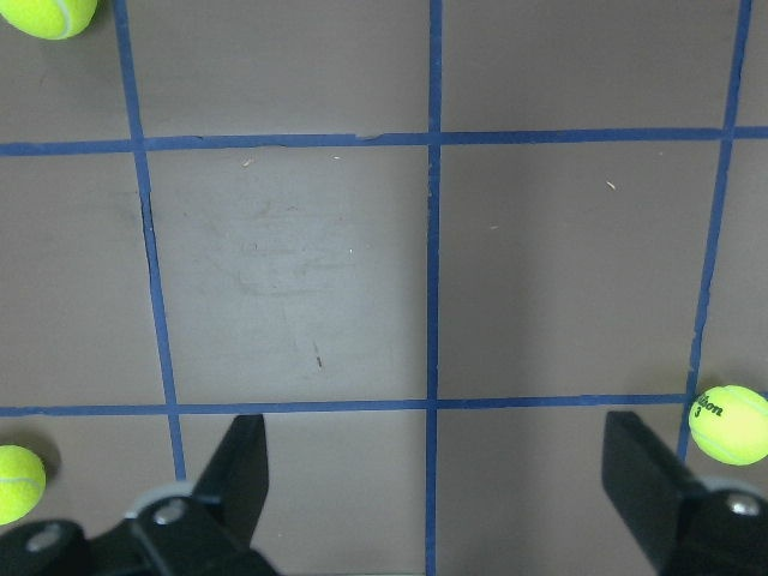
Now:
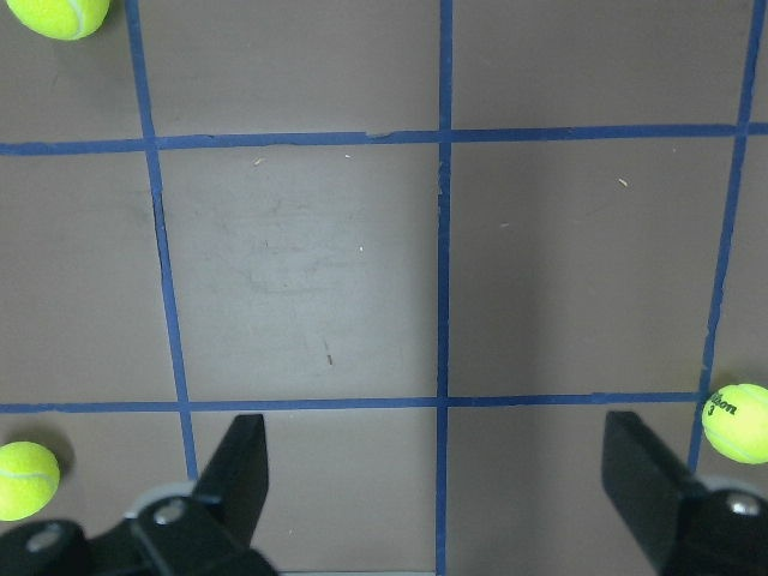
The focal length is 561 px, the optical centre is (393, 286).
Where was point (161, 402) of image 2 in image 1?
[149, 405]
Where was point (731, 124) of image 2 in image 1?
[717, 128]
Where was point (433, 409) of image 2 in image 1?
[423, 412]
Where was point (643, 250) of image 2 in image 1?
[631, 252]
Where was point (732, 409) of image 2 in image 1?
[718, 411]
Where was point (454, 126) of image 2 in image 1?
[443, 129]
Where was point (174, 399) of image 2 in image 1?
[162, 401]
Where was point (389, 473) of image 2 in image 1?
[379, 475]
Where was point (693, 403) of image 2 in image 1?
[680, 405]
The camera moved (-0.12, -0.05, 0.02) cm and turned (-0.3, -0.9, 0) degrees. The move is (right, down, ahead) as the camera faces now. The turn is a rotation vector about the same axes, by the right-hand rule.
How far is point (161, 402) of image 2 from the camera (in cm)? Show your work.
Same point in image 1: (149, 405)
Lens distortion: small
Corrected for the turn = (149, 405) rotated by (0.3, 0.9, 0) degrees = (160, 401)
Disparity in x = 160 − 161 = -1 px, too small to triangulate
Estimated depth ≈ 51.9 cm
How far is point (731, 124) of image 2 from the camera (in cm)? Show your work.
Same point in image 1: (717, 128)
Lens distortion: small
Corrected for the turn = (717, 128) rotated by (0.3, 0.9, 0) degrees = (729, 123)
Disparity in x = 729 − 731 = -2 px, too small to triangulate
Estimated depth ≈ 45.1 cm
